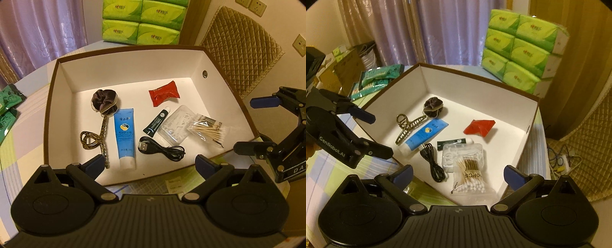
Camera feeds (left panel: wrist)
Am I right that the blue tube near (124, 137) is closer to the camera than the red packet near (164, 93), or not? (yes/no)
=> Yes.
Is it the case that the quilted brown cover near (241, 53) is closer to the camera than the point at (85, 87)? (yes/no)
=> No.
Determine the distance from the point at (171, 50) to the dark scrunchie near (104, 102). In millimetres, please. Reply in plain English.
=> A string stretched from the point at (171, 50) to the dark scrunchie near (104, 102) would measure 183 millimetres.
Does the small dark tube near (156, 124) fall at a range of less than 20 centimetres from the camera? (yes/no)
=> No.
